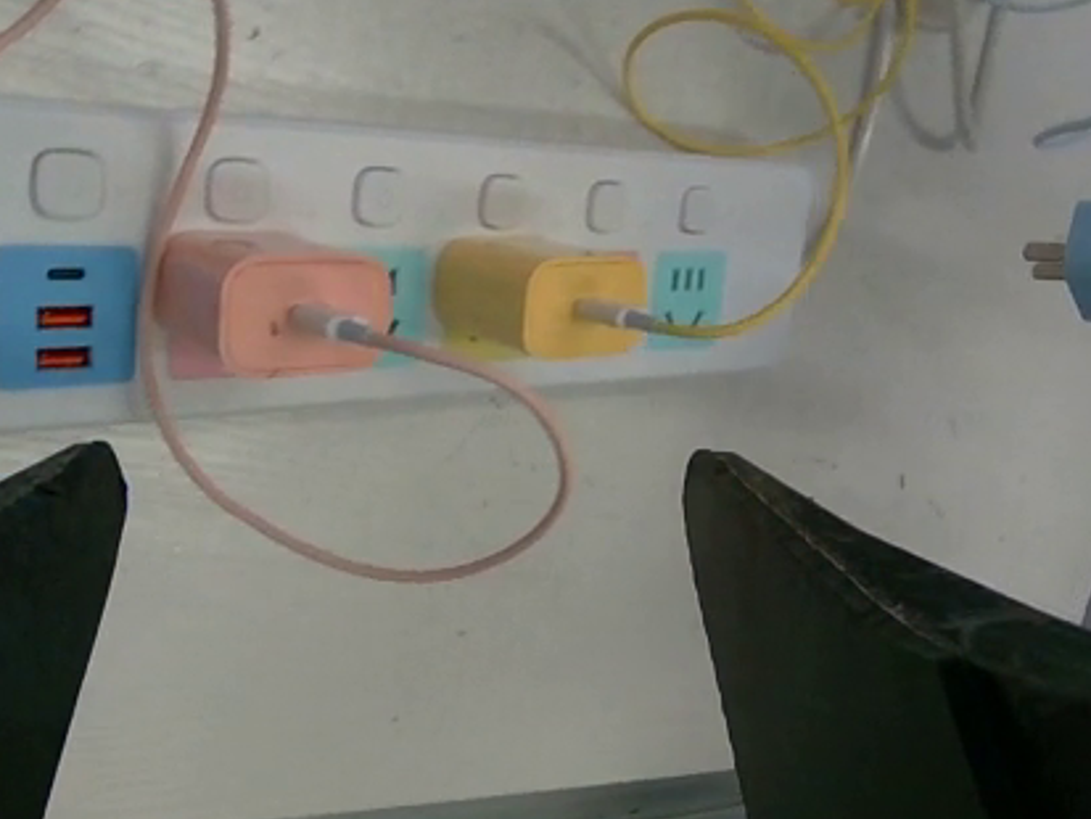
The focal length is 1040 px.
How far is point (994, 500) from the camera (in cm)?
58.0
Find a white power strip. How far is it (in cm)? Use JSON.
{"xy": [30, 194], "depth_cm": 23.3}
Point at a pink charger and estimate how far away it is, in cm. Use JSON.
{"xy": [231, 286], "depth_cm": 22.1}
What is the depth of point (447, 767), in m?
0.390
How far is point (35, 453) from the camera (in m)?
0.277
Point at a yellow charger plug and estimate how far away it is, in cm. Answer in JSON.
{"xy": [505, 291], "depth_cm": 27.4}
